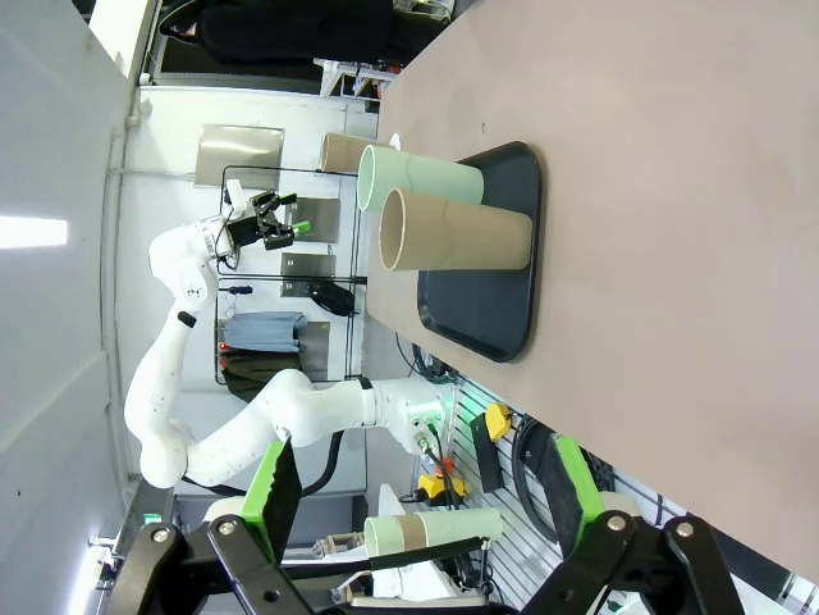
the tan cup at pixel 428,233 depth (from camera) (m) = 0.439
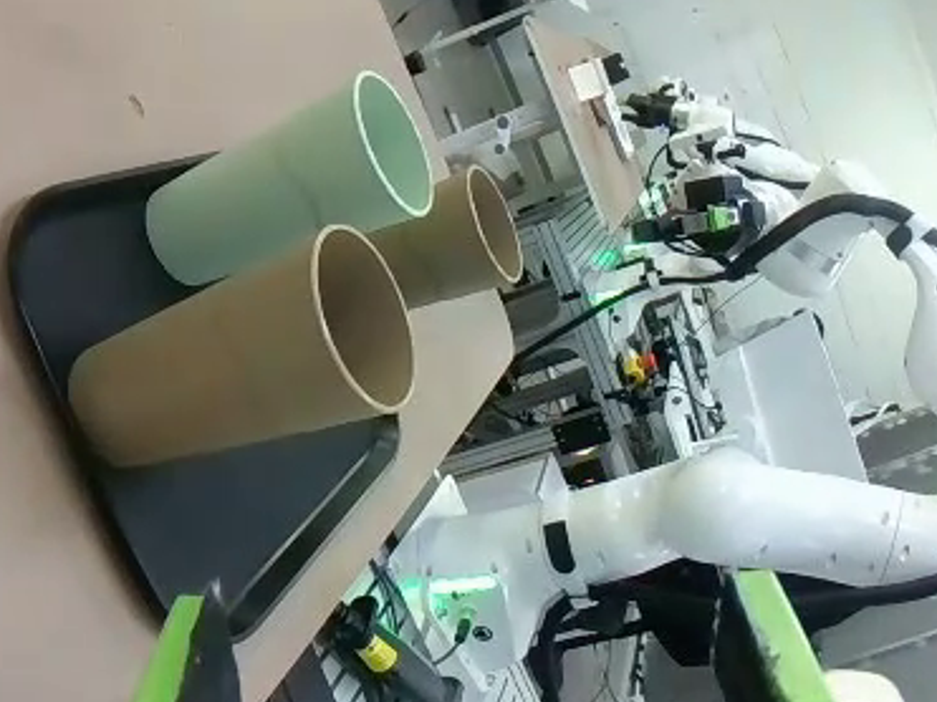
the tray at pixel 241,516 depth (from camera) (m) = 0.520
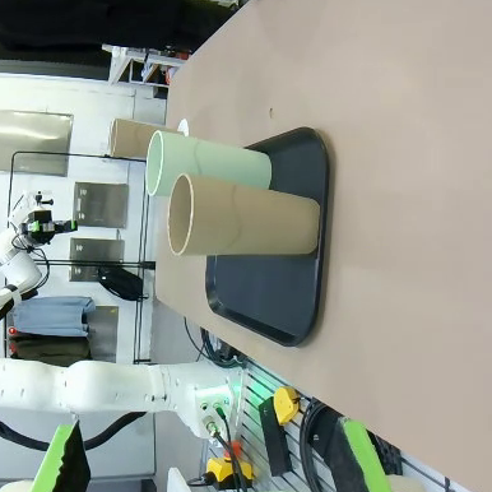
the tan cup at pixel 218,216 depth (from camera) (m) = 0.440
